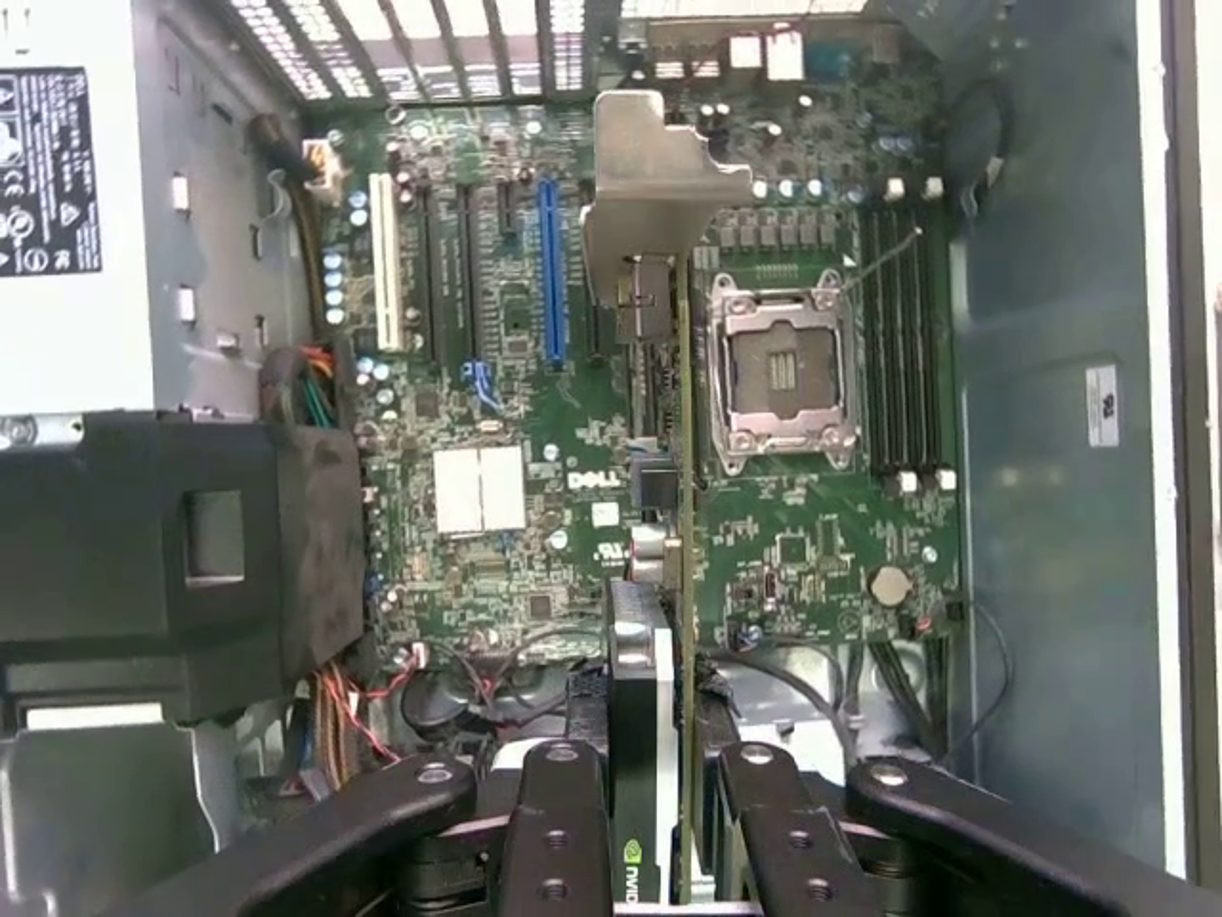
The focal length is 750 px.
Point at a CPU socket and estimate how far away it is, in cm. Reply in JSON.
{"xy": [778, 348], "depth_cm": 38.5}
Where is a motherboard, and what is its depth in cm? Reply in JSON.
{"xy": [516, 415], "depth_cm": 38.3}
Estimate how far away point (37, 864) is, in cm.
25.9
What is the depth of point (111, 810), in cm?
25.7
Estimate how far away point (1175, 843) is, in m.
0.25
